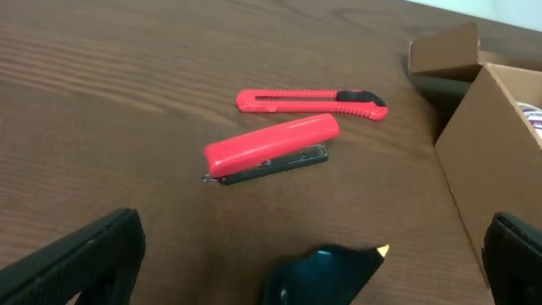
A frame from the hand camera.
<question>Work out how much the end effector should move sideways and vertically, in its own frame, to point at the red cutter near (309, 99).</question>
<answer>left: 0.2 centimeters, down: 8.6 centimeters</answer>
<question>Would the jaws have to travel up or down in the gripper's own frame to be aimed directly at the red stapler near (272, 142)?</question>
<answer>down</answer>
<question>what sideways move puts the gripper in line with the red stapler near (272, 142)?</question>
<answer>left: 2.9 centimeters</answer>
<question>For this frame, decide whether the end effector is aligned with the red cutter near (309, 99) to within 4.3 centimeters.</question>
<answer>no</answer>
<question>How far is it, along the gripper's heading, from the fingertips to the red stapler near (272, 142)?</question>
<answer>15.9 centimeters</answer>
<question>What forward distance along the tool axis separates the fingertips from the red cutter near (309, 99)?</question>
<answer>25.3 centimeters</answer>
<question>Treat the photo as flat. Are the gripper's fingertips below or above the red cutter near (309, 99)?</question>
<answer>below</answer>
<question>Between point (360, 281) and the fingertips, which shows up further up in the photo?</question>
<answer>the fingertips</answer>
